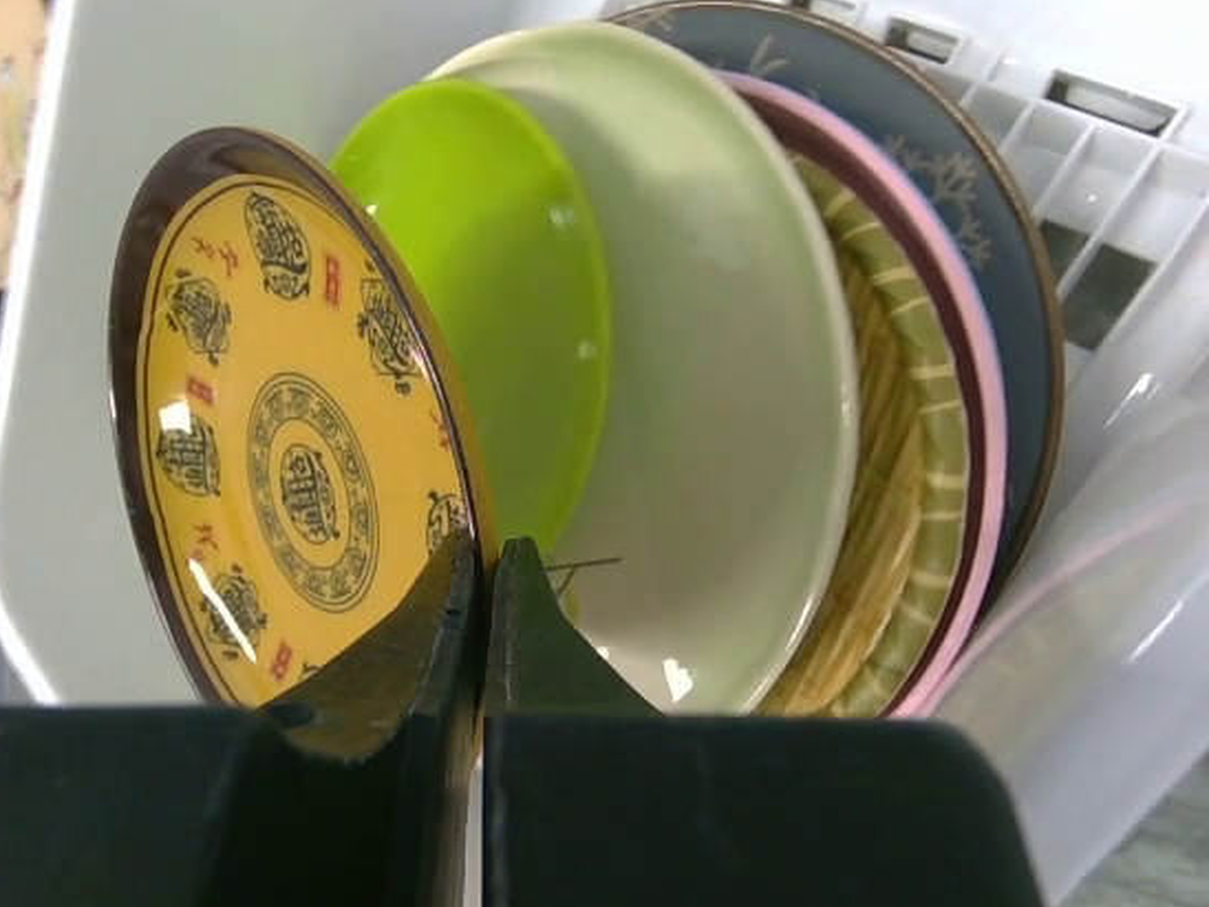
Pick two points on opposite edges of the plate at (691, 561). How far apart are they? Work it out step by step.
Real size ≈ 16.5 cm
Edges: (604, 26), (757, 697)
Apparent size = √((757 - 604)² + (697 - 26)²) = 688 px
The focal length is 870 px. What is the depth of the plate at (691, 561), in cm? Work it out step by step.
Distance = focal length · real size / apparent size = 870 · 16.5 / 688 = 20.9 cm
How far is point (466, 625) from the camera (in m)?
0.10
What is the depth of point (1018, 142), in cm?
21.7
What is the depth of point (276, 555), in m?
0.21
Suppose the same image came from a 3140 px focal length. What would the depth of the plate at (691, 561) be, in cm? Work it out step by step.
Distance = focal length · real size / apparent size = 3140 · 16.5 / 688 = 75.3 cm
